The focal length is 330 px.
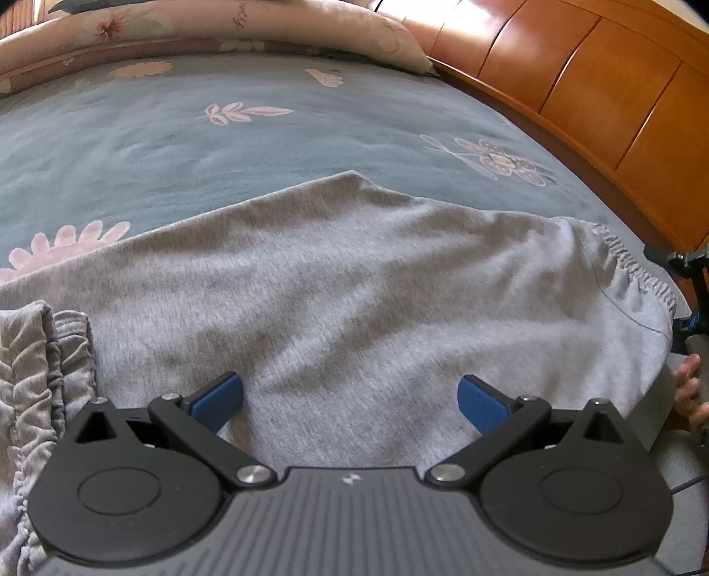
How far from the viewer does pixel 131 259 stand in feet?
0.541

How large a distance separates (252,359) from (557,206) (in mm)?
469

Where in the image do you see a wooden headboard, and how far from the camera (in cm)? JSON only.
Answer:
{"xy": [597, 89], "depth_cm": 48.7}

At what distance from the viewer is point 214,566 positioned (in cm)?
3.5

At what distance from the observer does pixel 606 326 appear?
23.1 centimetres

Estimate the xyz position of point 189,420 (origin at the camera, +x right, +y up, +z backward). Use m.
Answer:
(-0.043, -0.033, -0.078)

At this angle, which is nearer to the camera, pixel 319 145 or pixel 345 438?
pixel 345 438

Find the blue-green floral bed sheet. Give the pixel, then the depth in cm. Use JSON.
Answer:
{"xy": [221, 146], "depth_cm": 28.7}

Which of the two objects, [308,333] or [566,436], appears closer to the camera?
[566,436]

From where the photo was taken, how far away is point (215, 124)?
12.49 inches

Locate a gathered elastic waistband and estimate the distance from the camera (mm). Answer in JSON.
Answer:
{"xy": [633, 275], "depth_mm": 282}

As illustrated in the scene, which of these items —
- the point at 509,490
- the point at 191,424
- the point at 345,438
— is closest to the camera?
the point at 509,490

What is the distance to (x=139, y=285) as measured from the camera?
0.159 metres

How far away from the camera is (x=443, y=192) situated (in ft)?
1.052

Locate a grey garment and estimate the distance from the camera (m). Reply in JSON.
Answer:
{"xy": [354, 275], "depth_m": 0.200}

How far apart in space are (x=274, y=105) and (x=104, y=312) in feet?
1.192

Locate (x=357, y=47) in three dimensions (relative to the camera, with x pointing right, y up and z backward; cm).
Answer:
(1.9, 69.6, -71.8)

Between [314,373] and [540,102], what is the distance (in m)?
0.878

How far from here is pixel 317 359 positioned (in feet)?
0.528

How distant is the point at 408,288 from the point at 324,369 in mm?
79

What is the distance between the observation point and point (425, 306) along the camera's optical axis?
0.200 metres
